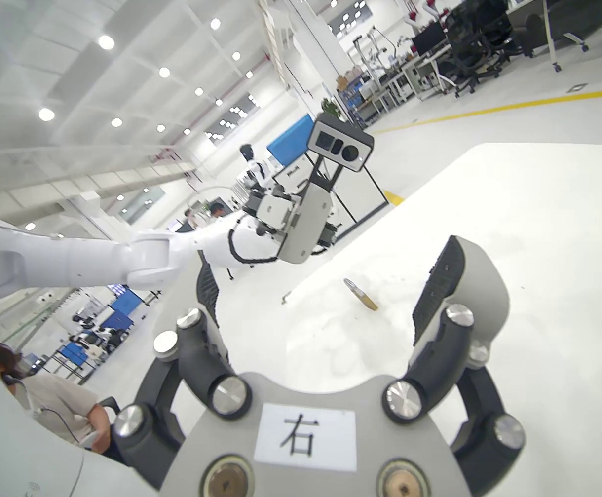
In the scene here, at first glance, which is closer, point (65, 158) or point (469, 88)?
point (469, 88)

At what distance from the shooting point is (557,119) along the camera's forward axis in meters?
1.472

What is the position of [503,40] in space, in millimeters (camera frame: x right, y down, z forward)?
(3000, -3083, 2938)

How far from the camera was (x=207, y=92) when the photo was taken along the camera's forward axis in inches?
226.63

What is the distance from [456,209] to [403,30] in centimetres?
792.1

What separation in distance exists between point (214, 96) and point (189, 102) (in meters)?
0.714

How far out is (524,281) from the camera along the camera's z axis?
23.9 centimetres

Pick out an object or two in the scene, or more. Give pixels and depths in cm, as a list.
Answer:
- lock (359, 294): 38.6 cm

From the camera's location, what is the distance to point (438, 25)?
3546 millimetres

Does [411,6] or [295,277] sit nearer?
[295,277]

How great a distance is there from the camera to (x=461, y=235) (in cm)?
35.1

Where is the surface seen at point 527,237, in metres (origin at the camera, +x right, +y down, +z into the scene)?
(0.283, -0.013, 0.270)

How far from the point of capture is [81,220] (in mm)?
4969

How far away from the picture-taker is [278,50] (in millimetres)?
5173

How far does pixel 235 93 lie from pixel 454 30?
5068 millimetres

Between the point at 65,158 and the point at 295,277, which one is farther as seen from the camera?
the point at 65,158

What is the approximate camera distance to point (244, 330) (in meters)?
2.413

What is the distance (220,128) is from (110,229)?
3.726 meters
